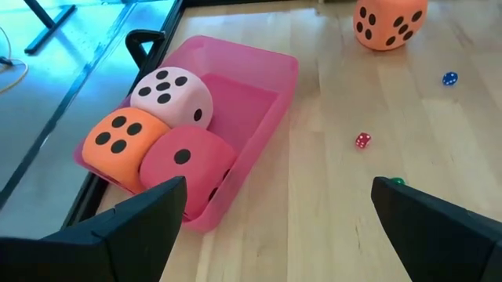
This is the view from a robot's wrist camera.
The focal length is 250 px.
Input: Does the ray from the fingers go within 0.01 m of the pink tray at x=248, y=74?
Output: no
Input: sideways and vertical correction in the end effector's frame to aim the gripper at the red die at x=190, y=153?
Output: Move the gripper 0.071 m to the left and 0.038 m down.
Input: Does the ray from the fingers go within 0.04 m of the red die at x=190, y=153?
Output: no
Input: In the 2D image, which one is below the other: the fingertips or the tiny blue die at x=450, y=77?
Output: In the 2D image, the fingertips are below the tiny blue die at x=450, y=77.
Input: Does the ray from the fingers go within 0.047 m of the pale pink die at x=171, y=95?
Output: no
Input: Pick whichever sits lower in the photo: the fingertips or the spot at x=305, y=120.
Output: In the photo, the fingertips appear lower than the spot at x=305, y=120.
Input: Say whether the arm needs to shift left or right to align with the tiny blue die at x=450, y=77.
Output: For the tiny blue die at x=450, y=77, it's right.
